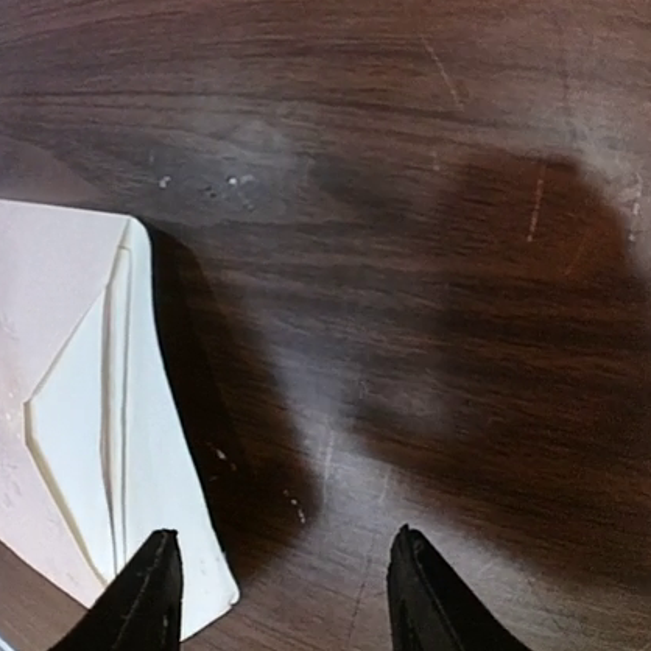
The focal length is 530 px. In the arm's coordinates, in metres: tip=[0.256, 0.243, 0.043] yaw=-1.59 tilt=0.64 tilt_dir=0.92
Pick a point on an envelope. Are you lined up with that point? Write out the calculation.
Envelope: pixel (80, 463)
Spot straight below the gripper: (352, 497)
Error right in the picture ≈ -0.098 m
Error up in the picture ≈ -0.012 m, after correcting for the viewing angle (in raw pixels, the point is above the landing spot)
Picture right, in the arm's axes = (cos(yaw), sin(yaw)) = (cos(-1.59), sin(-1.59)) = (-0.019, -1.000)
Picture up, in the arm's axes = (-sin(yaw), cos(yaw)) = (1.000, -0.019)
Move = error right × picture right + error up × picture up = -0.098 × (-0.019, -1.000) + (-0.012) × (1.000, -0.019) = (-0.010, 0.098) m
New position = tip + move = (0.256, 0.243) + (-0.010, 0.098) = (0.246, 0.341) m
Distance to move = √((-0.010)² + 0.098²) = 0.099 m
Lined up (within 0.02 m)? 0.099 ≥ 0.02, so no
